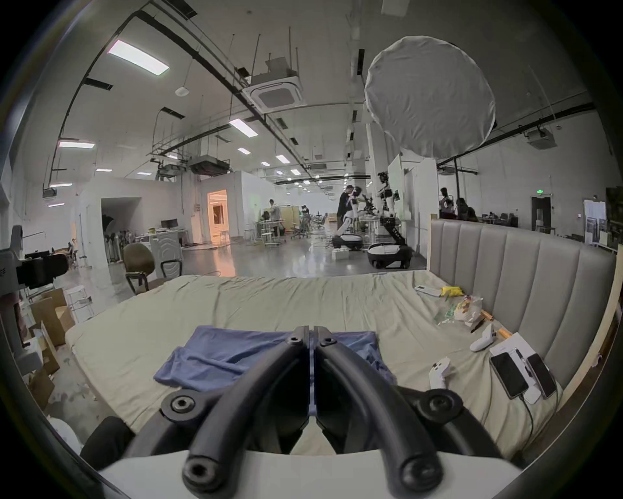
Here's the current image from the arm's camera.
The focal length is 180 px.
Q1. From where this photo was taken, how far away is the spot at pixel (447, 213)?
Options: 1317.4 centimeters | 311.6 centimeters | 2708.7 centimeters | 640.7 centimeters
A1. 311.6 centimeters

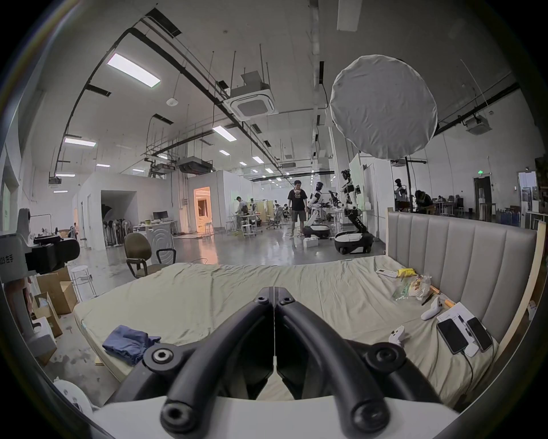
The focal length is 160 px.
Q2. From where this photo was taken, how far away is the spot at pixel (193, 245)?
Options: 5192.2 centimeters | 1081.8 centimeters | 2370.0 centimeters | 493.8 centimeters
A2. 493.8 centimeters

